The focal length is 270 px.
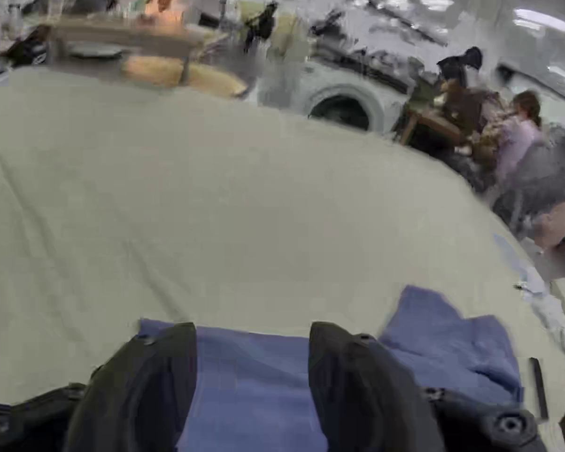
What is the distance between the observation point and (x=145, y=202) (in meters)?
0.31

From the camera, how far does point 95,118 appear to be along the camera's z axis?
1.311 feet

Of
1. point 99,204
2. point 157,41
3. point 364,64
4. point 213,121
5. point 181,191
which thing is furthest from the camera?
point 364,64

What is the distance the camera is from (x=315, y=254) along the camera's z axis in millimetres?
367

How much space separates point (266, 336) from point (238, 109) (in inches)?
23.80

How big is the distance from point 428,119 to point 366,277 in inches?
51.26

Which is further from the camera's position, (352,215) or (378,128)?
(378,128)

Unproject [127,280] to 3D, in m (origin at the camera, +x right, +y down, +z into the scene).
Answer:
(-0.151, 0.056, 0.232)

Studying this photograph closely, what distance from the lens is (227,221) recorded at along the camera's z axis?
0.35 metres

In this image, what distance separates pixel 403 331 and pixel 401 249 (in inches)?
6.94

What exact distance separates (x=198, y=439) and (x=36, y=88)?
764 millimetres

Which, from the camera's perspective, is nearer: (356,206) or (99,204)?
(99,204)

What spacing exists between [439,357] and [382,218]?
11.13 inches

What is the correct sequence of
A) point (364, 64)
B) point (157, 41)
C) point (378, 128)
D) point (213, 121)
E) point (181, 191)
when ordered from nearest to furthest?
point (181, 191) < point (213, 121) < point (157, 41) < point (364, 64) < point (378, 128)

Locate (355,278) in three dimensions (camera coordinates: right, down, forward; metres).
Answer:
(0.102, 0.073, 0.361)

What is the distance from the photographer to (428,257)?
0.48 m

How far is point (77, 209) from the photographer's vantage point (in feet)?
0.84

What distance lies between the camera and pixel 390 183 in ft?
2.15

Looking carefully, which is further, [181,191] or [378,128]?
[378,128]

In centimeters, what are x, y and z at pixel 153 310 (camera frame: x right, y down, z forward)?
(-11.9, 8.1, 22.4)

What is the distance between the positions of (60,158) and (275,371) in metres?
0.41

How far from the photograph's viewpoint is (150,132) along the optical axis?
0.43m

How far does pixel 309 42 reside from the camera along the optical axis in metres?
1.00
